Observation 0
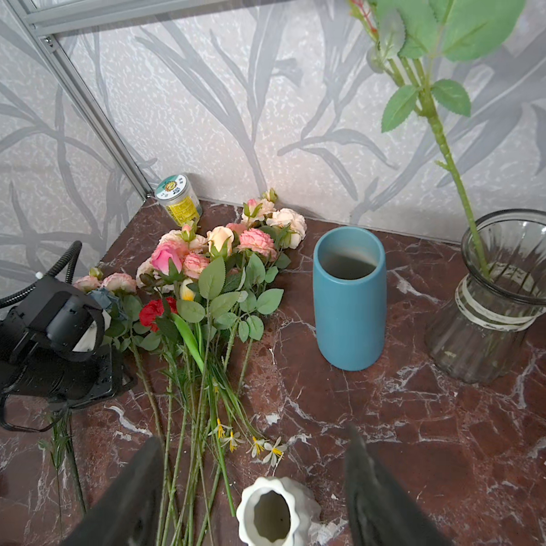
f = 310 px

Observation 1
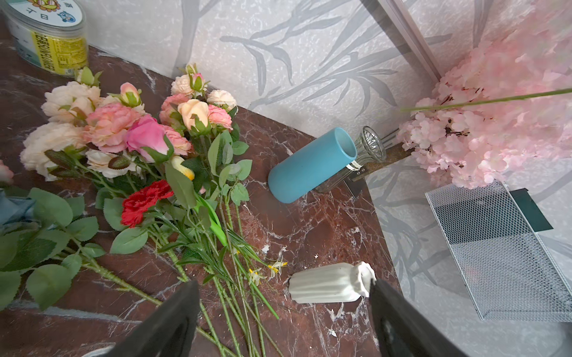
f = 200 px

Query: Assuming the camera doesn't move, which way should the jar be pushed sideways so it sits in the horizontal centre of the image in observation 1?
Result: right
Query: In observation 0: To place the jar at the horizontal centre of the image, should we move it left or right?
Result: left
